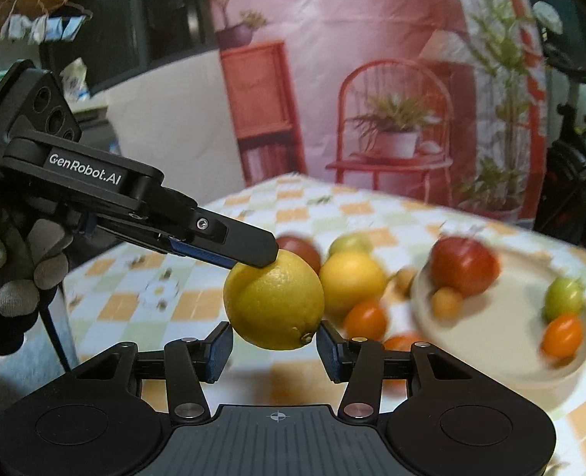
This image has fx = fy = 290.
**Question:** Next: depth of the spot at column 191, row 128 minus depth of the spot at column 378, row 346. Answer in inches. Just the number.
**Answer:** 42.4

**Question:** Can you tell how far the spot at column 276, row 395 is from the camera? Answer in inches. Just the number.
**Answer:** 7.5

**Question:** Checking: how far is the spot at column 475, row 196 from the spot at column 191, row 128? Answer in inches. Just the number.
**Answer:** 48.0

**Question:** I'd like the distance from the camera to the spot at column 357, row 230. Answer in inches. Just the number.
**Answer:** 16.2

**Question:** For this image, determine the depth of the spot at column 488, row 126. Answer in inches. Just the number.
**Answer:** 32.3

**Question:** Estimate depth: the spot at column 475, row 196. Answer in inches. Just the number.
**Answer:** 37.2

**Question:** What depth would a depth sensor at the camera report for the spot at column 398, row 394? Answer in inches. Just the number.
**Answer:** 6.8

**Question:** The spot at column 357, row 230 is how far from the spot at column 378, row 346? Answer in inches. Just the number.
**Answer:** 12.9

